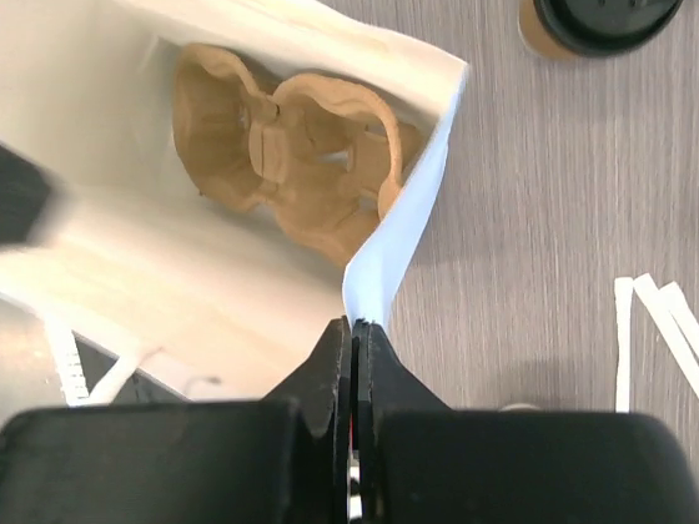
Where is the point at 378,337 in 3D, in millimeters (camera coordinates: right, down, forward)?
(8, 19, 125)

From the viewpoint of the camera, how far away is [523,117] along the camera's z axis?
0.386 m

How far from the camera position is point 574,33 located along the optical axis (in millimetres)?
283

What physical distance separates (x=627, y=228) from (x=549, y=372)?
142 mm

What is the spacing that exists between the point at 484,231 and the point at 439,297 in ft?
0.224

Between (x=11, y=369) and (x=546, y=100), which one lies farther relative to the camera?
(x=11, y=369)

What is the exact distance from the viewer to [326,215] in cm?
30.2

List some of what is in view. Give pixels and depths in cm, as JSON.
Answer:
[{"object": "brown pulp carrier", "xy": [288, 149], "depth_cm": 28.1}]

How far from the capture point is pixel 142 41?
288 mm

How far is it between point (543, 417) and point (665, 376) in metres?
0.488

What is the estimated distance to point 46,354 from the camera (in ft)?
1.484

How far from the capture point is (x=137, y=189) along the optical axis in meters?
0.328

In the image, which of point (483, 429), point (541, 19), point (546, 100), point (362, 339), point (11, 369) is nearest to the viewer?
point (483, 429)

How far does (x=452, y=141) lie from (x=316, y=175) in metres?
0.146

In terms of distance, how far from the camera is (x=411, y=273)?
419mm

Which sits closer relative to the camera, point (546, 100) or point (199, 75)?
point (199, 75)

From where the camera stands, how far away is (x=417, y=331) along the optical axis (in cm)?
43.0

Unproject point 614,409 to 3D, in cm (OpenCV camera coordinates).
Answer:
(24.5, 13.7, 43.6)
